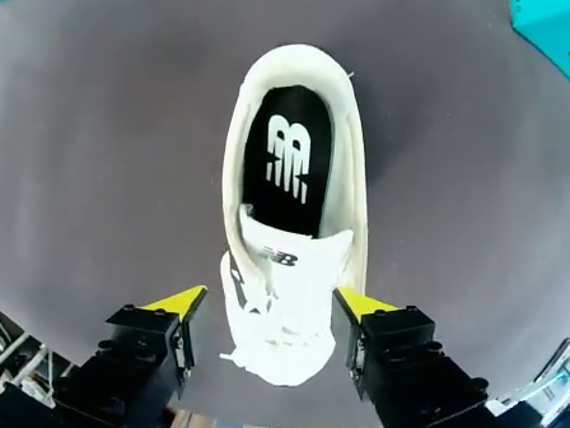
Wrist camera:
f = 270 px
distance camera to the spot at pixel (219, 413):
34 cm
farthest of the spot at pixel (107, 243) and the spot at pixel (101, 114):
The spot at pixel (107, 243)
line length the spot at pixel (300, 40) to the spot at pixel (106, 310):
38 cm
farther from camera (the spot at pixel (89, 283) vs the spot at pixel (300, 40)):
The spot at pixel (89, 283)
distance from the spot at pixel (101, 114) to the spot at pixel (107, 243):
14 cm
depth at the spot at pixel (106, 310):
28 cm
the spot at pixel (416, 273) z distance from camera:
25 cm
